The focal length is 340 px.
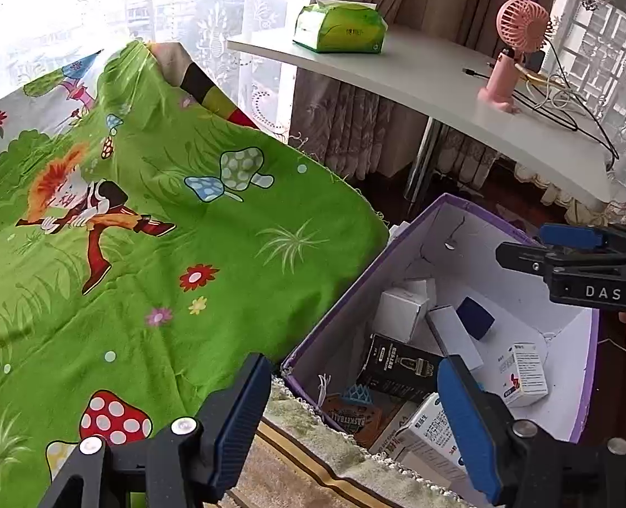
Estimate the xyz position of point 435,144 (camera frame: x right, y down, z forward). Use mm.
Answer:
(286, -265, 747)

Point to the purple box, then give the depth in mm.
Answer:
(584,375), 245 mm

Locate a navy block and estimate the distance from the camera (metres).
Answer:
(475, 318), 0.383 metres

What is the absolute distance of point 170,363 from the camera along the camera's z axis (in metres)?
0.23

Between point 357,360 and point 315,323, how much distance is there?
0.08 m

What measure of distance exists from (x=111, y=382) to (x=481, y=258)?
0.44 meters

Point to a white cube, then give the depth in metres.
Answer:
[401, 314], 0.323 metres

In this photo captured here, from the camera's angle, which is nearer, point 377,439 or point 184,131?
point 377,439

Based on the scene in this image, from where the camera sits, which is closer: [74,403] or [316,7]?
[74,403]

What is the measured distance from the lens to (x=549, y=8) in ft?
2.45

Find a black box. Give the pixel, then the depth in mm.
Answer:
(399, 365), 282 mm

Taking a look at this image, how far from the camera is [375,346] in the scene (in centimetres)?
29.5

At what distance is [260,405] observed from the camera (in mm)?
99

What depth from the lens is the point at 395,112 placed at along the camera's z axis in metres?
1.16

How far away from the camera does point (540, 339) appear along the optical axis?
386 millimetres

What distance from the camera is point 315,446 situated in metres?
0.16

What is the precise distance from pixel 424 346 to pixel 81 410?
1.081ft

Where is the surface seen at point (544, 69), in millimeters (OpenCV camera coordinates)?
(602, -513, 665)

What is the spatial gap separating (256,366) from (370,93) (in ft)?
3.57

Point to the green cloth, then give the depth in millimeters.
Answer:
[125,275], 286 millimeters

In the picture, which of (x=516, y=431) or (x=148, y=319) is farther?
(x=148, y=319)

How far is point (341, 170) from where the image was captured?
1215 millimetres
